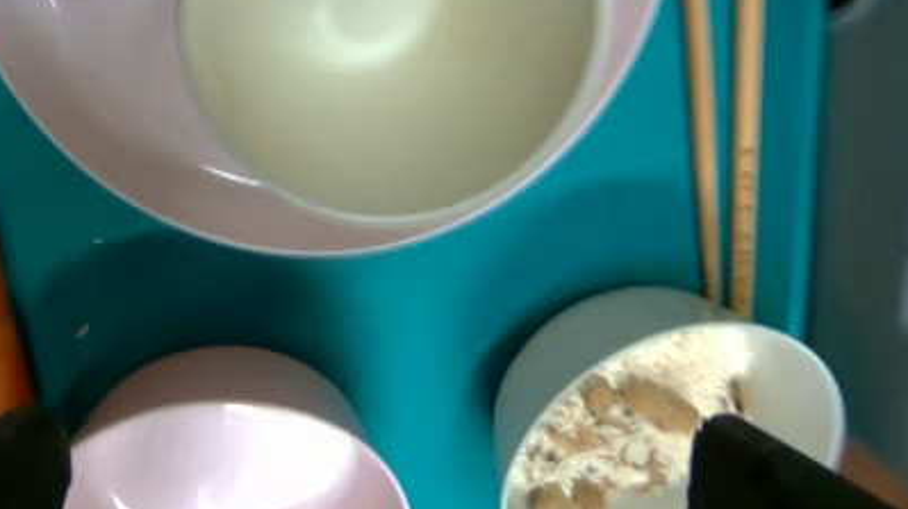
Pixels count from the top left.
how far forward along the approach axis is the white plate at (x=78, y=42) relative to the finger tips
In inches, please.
5.0

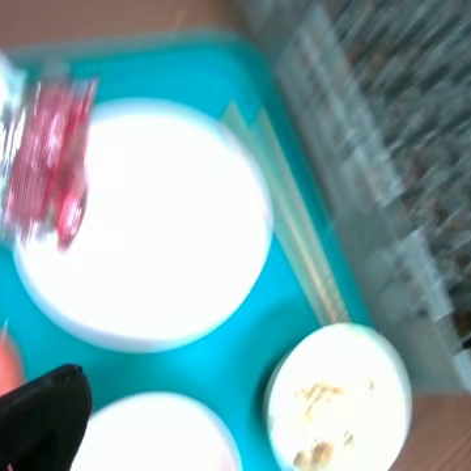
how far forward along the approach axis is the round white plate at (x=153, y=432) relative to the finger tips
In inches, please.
4.6

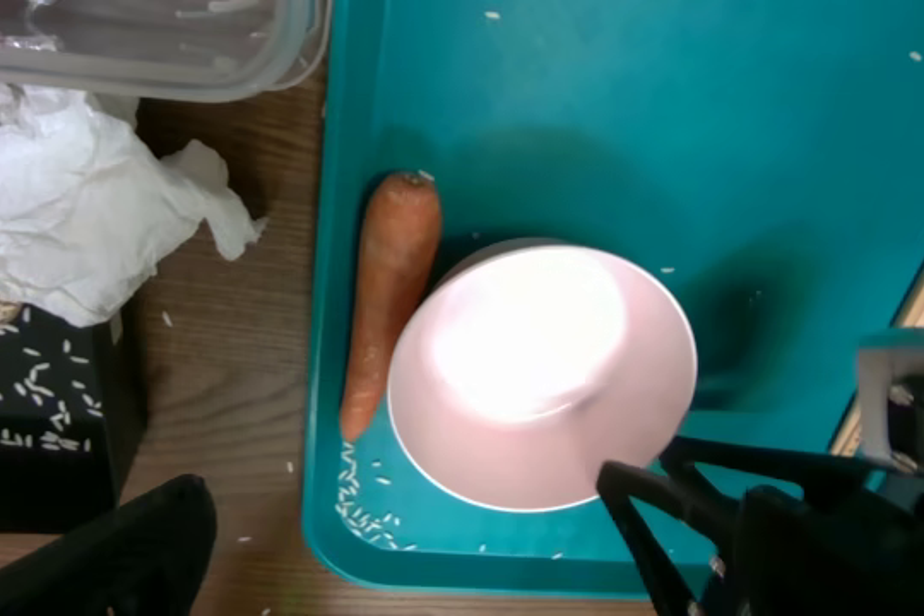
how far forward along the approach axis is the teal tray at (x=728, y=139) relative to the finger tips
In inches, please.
6.4

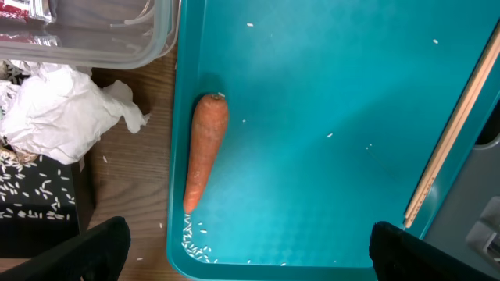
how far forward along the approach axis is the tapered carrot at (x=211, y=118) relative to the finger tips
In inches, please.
4.9

